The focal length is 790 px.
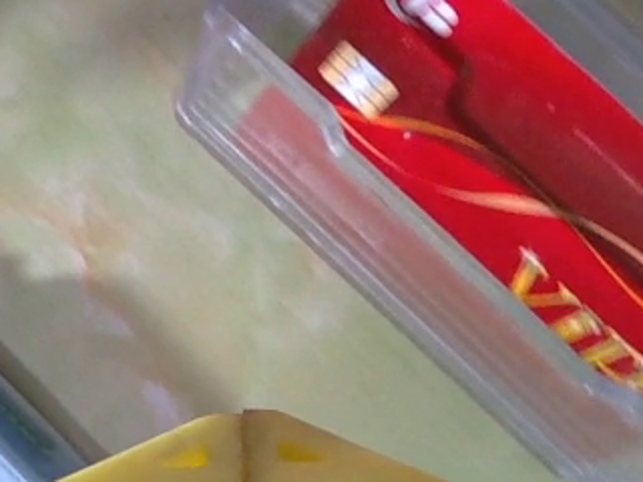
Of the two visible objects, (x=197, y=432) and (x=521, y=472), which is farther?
(x=521, y=472)

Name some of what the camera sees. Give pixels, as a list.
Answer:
- clear plastic tray (424, 304)

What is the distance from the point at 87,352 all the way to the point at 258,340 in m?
0.034

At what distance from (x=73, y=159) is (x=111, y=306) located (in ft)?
0.099

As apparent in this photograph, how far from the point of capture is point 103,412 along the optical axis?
0.516 feet

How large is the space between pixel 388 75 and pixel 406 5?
0.034 feet

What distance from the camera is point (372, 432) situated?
0.520ft

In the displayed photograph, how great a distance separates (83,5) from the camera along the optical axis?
0.147 metres

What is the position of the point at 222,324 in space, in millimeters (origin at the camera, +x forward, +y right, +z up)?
(155, -20, -16)

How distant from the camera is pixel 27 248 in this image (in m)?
0.153

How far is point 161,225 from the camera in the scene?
0.153 m

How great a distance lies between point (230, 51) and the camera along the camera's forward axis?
0.148 meters

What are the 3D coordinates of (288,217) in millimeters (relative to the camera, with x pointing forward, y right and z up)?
(153, -7, 5)

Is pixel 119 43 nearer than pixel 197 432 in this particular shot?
No

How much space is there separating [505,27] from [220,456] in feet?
0.223

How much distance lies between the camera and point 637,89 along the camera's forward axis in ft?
0.495

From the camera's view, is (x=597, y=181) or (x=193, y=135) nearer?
(x=597, y=181)

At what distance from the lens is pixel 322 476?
0.077m
